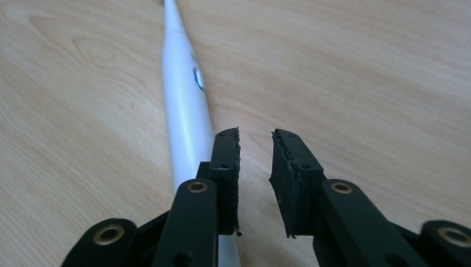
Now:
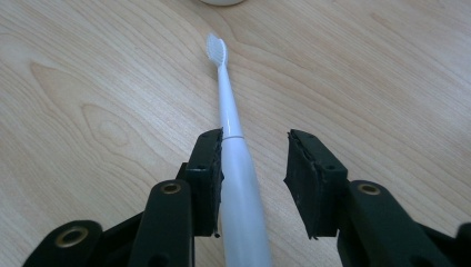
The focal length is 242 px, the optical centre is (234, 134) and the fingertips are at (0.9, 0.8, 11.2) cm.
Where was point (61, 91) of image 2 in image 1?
[56, 32]
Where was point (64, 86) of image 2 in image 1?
[58, 28]
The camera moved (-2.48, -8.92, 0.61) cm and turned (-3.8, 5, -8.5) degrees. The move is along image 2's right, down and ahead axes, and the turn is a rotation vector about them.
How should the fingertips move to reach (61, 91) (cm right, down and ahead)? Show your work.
Same point in image 1: (56, 32)
Lens distortion: small
Without the rotation = (56, 32) rotated by (3.8, -5, 8.5) degrees = (35, -26)
Disparity in y = -26 - 91 = -117 px
Pixels from centre = -26 - 134 = -160 px
Depth = (focal length · move down - pixels from centre · move ahead) / disparity = (242 · (-8.92) - (-160) · 0.61) / (-117) = (-2158.64 - (-97.6)) / (-117) = -2061.04 / (-117) = 17.6 cm
Right of the camera = (x - centre x) · depth / focal length = (61 - 234) · 17.6 / 242 = -12.6 cm
Down from the camera = (y - centre y) · depth / focal length = (91 - 134) · 17.6 / 242 = -3.1 cm
Offset = (right, down, depth) - fingertips = (-12.6, -3.1, 17.6) - (0.9, 0.8, 11.2) = (-13.5, -3.9, 6.4) cm
Between the fingers? no
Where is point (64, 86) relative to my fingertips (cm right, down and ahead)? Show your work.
Same point in image 1: (58, 28)
Lens distortion: small
Without the rotation = (58, 28) rotated by (3.8, -5, 8.5) degrees = (37, -30)
Disparity in y = -30 - 86 = -116 px
Pixels from centre = -30 - 134 = -164 px
Depth = (focal length · move down - pixels from centre · move ahead) / disparity = (242 · (-8.92) - (-164) · 0.61) / (-116) = (-2158.64 - (-100.04)) / (-116) = -2058.6 / (-116) = 17.7 cm
Right of the camera = (x - centre x) · depth / focal length = (64 - 234) · 17.7 / 242 = -12.4 cm
Down from the camera = (y - centre y) · depth / focal length = (86 - 134) · 17.7 / 242 = -3.5 cm
Offset = (right, down, depth) - fingertips = (-12.4, -3.5, 17.7) - (0.9, 0.8, 11.2) = (-13.3, -4.3, 6.5) cm
Between the fingers? no
